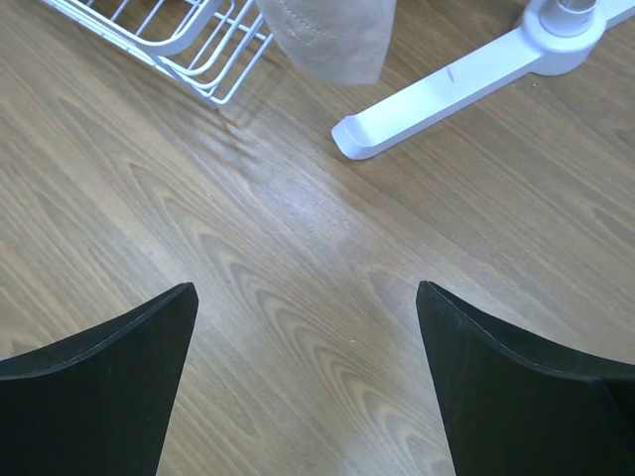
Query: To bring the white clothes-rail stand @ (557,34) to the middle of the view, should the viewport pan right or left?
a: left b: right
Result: b
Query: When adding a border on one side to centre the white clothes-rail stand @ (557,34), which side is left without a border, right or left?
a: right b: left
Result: b
